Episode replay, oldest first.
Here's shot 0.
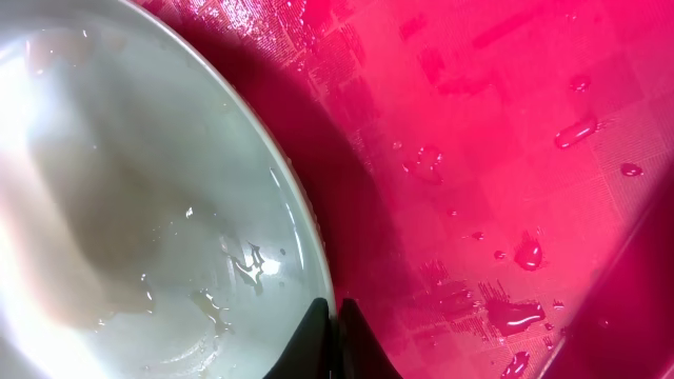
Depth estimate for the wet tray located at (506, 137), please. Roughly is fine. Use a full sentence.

The image puts the wet tray located at (506, 137) at a depth of 3 in.

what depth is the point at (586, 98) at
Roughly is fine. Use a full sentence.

The distance between the lens and the point at (586, 98) is 3 in.

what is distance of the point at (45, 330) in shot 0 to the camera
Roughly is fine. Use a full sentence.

The point at (45, 330) in shot 0 appears at a camera distance of 6 in.

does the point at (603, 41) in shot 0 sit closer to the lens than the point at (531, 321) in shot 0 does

Yes

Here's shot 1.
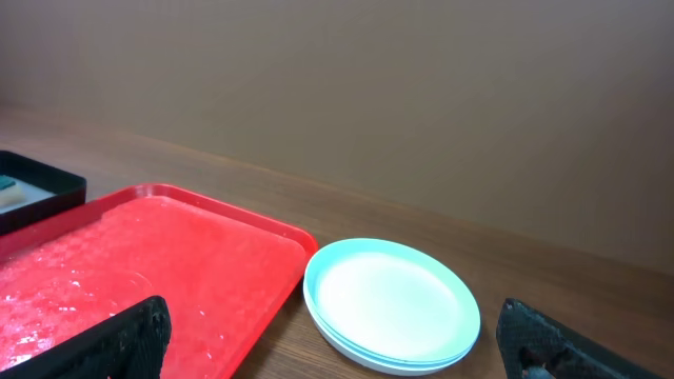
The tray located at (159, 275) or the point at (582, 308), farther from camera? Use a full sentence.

Of the tray located at (159, 275) and the point at (582, 308), the one sitting further away is the point at (582, 308).

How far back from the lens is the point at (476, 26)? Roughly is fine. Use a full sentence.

The image puts the point at (476, 26) at a depth of 20 in.

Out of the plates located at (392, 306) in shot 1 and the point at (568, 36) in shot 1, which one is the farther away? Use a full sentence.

Looking at the plates located at (392, 306) in shot 1 and the point at (568, 36) in shot 1, the one further back is the point at (568, 36) in shot 1.

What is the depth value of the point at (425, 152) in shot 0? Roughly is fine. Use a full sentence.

The camera sees the point at (425, 152) in shot 0 at a depth of 3 in.

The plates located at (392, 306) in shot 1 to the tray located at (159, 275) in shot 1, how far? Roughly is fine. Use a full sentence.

The direct distance between the plates located at (392, 306) in shot 1 and the tray located at (159, 275) in shot 1 works out to 10 in.

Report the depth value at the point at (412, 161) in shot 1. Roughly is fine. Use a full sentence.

The point at (412, 161) in shot 1 has a depth from the camera of 24 in.

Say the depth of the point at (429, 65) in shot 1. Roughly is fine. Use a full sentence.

The point at (429, 65) in shot 1 sits 21 in from the camera.

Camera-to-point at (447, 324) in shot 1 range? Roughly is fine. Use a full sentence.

The image puts the point at (447, 324) in shot 1 at a depth of 14 in.

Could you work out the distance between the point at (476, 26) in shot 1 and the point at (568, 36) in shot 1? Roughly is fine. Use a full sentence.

The 3D distance between the point at (476, 26) in shot 1 and the point at (568, 36) in shot 1 comes to 5 in.

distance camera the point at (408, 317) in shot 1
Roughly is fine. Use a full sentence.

The point at (408, 317) in shot 1 lies at roughly 14 in from the camera.

